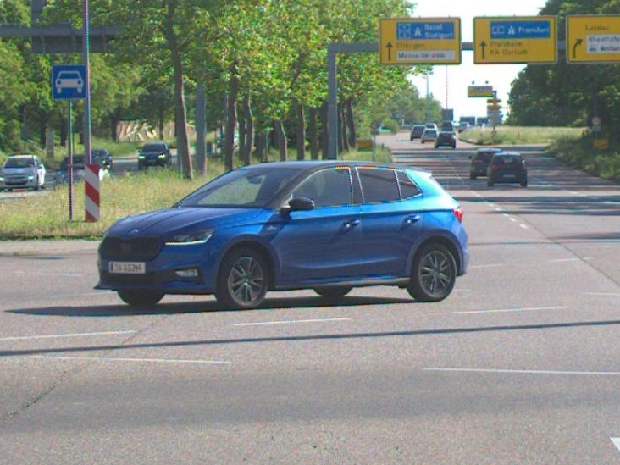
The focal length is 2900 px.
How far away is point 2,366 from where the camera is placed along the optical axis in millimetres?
20417

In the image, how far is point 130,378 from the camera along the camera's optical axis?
1962 centimetres

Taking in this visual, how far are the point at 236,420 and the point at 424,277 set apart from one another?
41.6 feet

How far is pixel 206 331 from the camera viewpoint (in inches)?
965

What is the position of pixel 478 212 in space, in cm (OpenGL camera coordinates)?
(173, 20, -2975)

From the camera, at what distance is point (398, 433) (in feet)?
52.4

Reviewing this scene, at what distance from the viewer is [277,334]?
2418 centimetres

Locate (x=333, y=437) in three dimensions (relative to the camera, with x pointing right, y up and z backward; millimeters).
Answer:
(127, -1096, -15648)

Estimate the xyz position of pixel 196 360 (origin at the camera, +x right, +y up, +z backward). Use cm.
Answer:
(-83, -92, -2113)

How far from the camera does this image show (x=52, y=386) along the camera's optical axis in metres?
19.0

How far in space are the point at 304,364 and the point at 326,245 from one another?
7952 mm

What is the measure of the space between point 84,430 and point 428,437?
192 centimetres

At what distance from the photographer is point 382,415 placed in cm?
1705

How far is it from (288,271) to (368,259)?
3.23ft

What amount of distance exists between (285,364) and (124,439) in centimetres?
505

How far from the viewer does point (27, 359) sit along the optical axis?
21.2 m

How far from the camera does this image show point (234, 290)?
92.0ft

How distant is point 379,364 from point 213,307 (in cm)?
774
